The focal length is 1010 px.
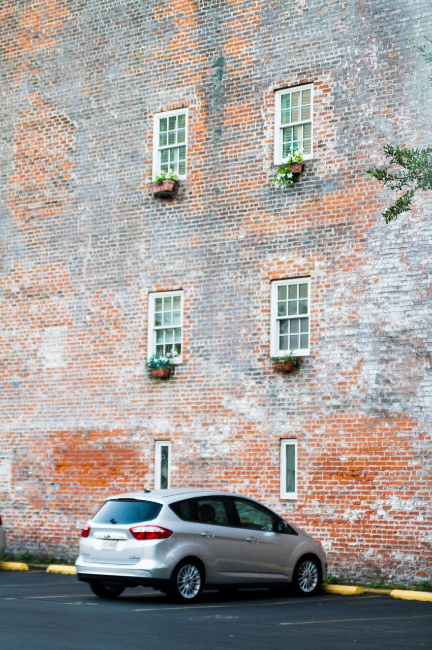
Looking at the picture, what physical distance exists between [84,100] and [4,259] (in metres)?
4.07

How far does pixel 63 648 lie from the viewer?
31.0 feet

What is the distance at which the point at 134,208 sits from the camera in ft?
68.9

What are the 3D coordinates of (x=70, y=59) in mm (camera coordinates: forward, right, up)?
(22469, -3253, 5944)

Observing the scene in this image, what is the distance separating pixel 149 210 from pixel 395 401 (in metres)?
6.90

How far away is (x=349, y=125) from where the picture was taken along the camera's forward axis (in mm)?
18141

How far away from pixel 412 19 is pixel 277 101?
9.87ft

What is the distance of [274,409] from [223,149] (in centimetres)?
527

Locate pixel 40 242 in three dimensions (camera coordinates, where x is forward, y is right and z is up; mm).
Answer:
(22453, -3920, 1832)

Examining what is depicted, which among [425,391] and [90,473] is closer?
[425,391]

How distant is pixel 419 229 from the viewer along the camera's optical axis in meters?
17.1

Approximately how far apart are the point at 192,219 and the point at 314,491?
6007 millimetres

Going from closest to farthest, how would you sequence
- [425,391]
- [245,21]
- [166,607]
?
1. [166,607]
2. [425,391]
3. [245,21]

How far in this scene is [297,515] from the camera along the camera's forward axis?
707 inches

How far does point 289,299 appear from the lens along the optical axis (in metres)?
18.8

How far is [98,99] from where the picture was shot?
71.8 ft

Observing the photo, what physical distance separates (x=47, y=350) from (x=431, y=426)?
910 cm

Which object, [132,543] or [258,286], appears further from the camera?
[258,286]

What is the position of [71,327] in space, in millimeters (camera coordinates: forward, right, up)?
(21641, -3111, -60)

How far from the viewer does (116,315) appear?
20984 mm

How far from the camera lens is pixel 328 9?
18656 mm

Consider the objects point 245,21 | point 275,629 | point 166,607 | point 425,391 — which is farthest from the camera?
point 245,21

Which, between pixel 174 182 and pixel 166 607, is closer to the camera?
pixel 166 607
